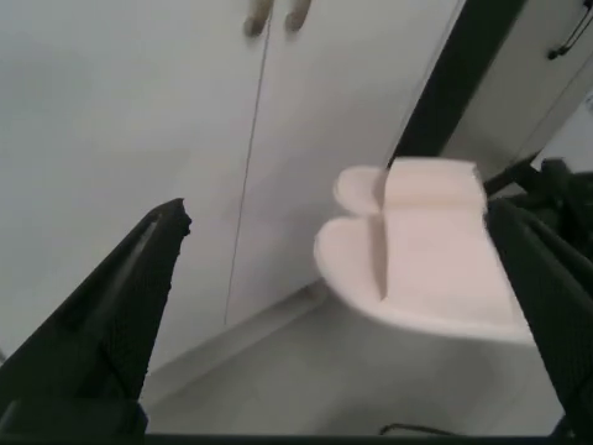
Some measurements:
Guess how far the spot at pixel (157, 58) is from the lens.
A. 2 inches B. 6 inches C. 11 inches D. 3 inches
C. 11 inches
How far from the camera would you say the spot at pixel (169, 111) is?
A. 7 inches B. 23 inches C. 13 inches D. 41 inches
C. 13 inches
For the log: distance between the spot at pixel (410, 26) and the spot at pixel (169, 111)?
A. 6 inches B. 13 inches C. 8 inches
B. 13 inches
Is the camera more than 4 inches away from the spot at pixel (16, 90)?
A. Yes B. No
A. Yes
